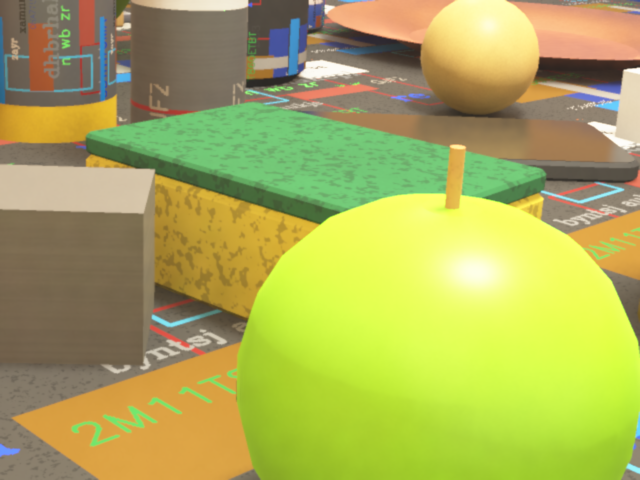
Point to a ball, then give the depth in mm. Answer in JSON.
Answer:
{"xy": [479, 55], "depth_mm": 524}

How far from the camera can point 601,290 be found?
0.592ft

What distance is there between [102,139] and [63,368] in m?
0.078

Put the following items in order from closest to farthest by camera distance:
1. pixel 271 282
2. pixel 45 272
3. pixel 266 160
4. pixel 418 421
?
1. pixel 418 421
2. pixel 271 282
3. pixel 45 272
4. pixel 266 160

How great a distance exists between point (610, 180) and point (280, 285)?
292mm

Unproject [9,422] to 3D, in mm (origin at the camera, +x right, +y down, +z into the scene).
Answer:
(-65, 38, 240)

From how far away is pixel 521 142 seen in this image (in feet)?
1.547

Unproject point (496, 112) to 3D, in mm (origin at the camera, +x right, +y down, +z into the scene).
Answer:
(88, -63, 566)

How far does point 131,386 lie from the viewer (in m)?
0.259

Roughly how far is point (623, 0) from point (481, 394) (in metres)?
0.994

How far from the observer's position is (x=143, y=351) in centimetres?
27.0

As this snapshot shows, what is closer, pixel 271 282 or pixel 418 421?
pixel 418 421

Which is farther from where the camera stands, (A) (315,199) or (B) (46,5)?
(B) (46,5)

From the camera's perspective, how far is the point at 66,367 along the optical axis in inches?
10.49

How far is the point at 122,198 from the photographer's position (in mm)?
268

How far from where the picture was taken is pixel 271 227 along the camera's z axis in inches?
11.12

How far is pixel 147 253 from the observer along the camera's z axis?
274mm

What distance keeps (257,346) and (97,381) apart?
0.295ft
